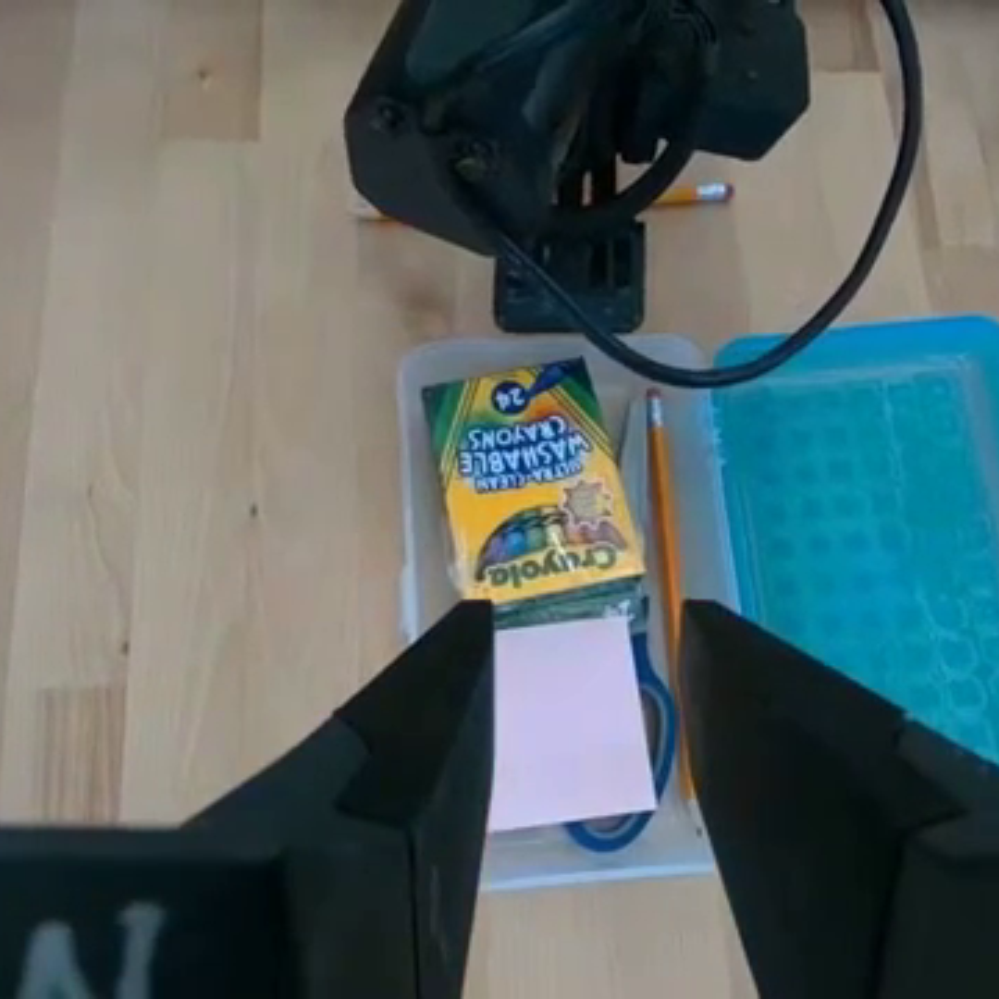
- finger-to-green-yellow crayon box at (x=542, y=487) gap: 0.253 m
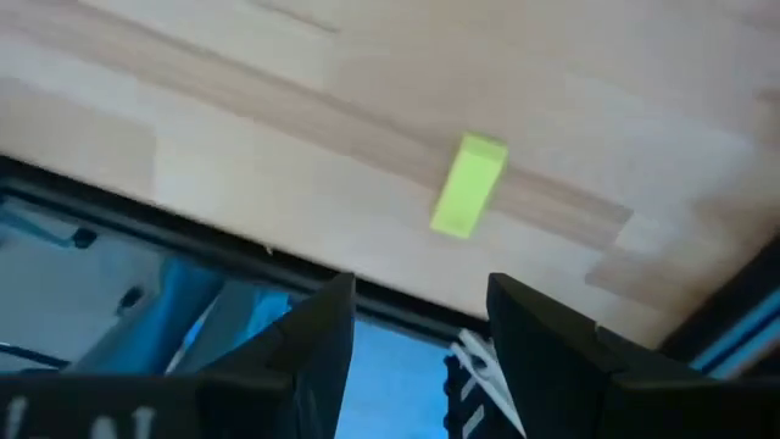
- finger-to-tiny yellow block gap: 0.084 m
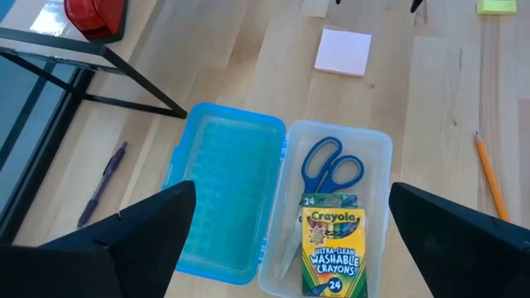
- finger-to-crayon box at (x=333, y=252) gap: 0.222 m
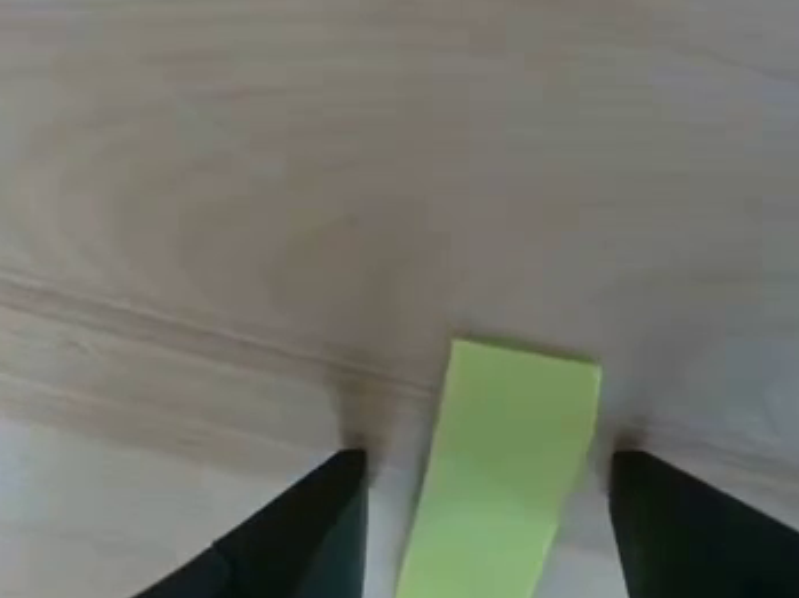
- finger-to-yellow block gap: 0.004 m
